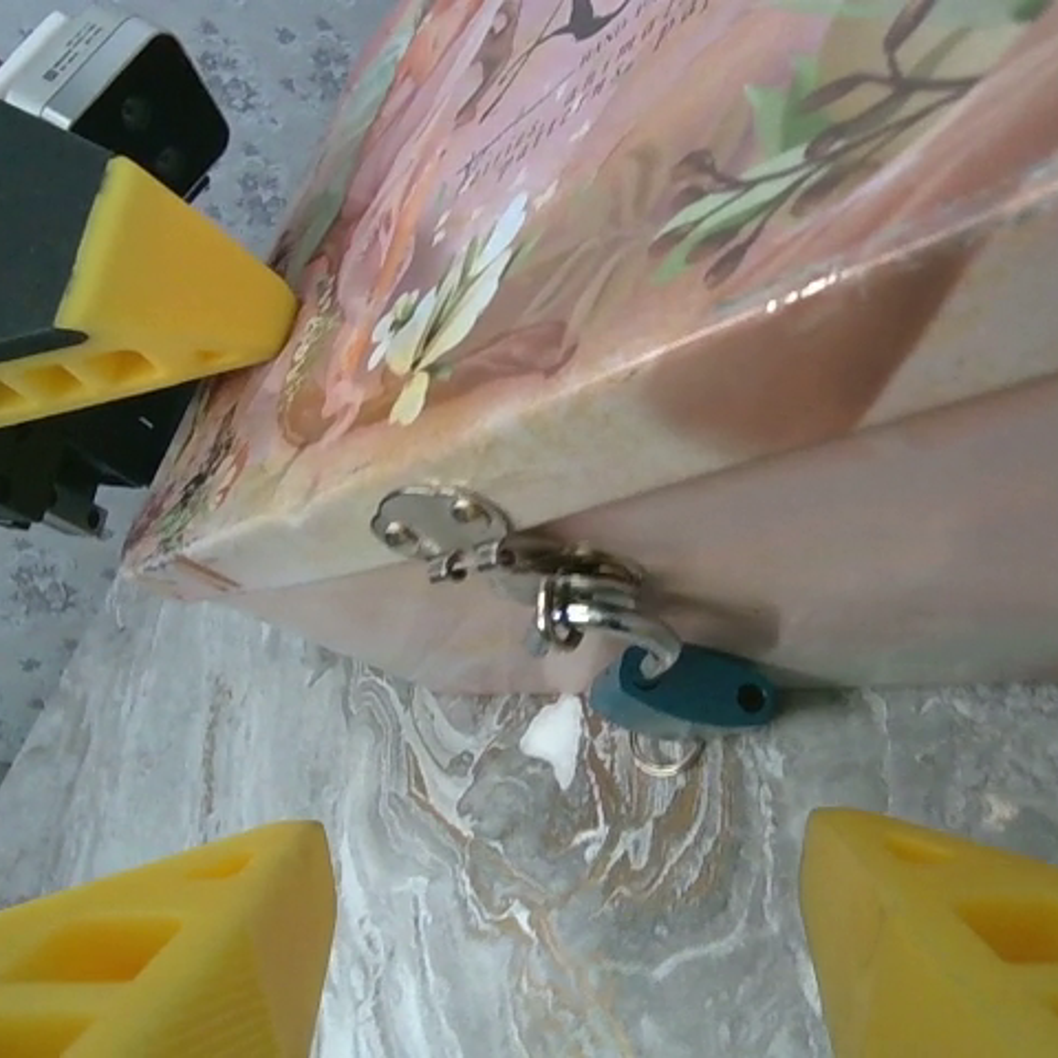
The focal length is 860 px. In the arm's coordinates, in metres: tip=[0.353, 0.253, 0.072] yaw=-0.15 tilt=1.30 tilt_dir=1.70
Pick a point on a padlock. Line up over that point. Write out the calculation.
Padlock: pixel (684, 695)
Spot straight below the gripper: (841, 955)
Gap right in the image ≈ -0.002 m
Gap up in the image ≈ 0.033 m
Image right, in the arm's axes = (cos(yaw), sin(yaw)) = (cos(-0.15), sin(-0.15)) = (0.989, -0.149)
Image up, in the arm's axes = (-sin(yaw), cos(yaw)) = (0.149, 0.989)
Move = gap right × image right + gap up × image up = -0.002 × (0.989, -0.149) + 0.033 × (0.149, 0.989) = (0.003, 0.033) m
Target = tip + move = (0.353, 0.253) + (0.003, 0.033) = (0.356, 0.286) m
Length of the move = √(0.003² + 0.033²) = 0.033 m
Lined up before moving (within 0.02 m)? 0.033 ≥ 0.02, so no
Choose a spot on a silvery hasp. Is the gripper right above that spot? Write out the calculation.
Silvery hasp: pixel (448, 532)
Spot straight below the gripper: (841, 955)
Gap right in the image ≈ 0.002 m
Gap up in the image ≈ 0.033 m
Image right, in the arm's axes = (cos(yaw), sin(yaw)) = (cos(-0.15), sin(-0.15)) = (0.989, -0.149)
Image up, in the arm's axes = (-sin(yaw), cos(yaw)) = (0.149, 0.989)
Move = gap right × image right + gap up × image up = 0.002 × (0.989, -0.149) + 0.033 × (0.149, 0.989) = (0.007, 0.032) m
Target = tip + move = (0.353, 0.253) + (0.007, 0.032) = (0.360, 0.285) m
Length of the move = √(0.007² + 0.032²) = 0.033 m
Lined up (within 0.02 m)? 0.033 ≥ 0.02, so no
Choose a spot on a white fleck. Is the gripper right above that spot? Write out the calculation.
White fleck: pixel (554, 735)
Spot straight below the gripper: (841, 955)
Gap right in the image ≈ -0.055 m
Gap up in the image ≈ 0.057 m
Image right, in the arm's axes = (cos(yaw), sin(yaw)) = (cos(-0.15), sin(-0.15)) = (0.989, -0.149)
Image up, in the arm's axes = (-sin(yaw), cos(yaw)) = (0.149, 0.989)
Move = gap right × image right + gap up × image up = -0.055 × (0.989, -0.149) + 0.057 × (0.149, 0.989) = (-0.046, 0.065) m
Target = tip + move = (0.353, 0.253) + (-0.046, 0.065) = (0.307, 0.318) m
Length of the move = √((-0.046)² + 0.065²) = 0.080 m
Lined up (within 0.02 m)? 0.080 ≥ 0.02, so no
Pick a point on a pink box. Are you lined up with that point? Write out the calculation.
Pink box: pixel (796, 179)
Spot straight below the gripper: (841, 955)
Gap right in the image ≈ 0.058 m, after correcting for the viewing angle (in raw pixels, the point is left of the landing spot)
Gap up in the image ≈ 0.025 m
Image right, in the arm's axes = (cos(yaw), sin(yaw)) = (cos(-0.15), sin(-0.15)) = (0.989, -0.149)
Image up, in the arm's axes = (-sin(yaw), cos(yaw)) = (0.149, 0.989)
Move = gap right × image right + gap up × image up = 0.058 × (0.989, -0.149) + 0.025 × (0.149, 0.989) = (0.061, 0.016) m
Target = tip + move = (0.353, 0.253) + (0.061, 0.016) = (0.414, 0.269) m
Length of the move = √(0.061² + 0.016²) = 0.063 m
Lined up (within 0.02 m)? 0.063 ≥ 0.02, so no
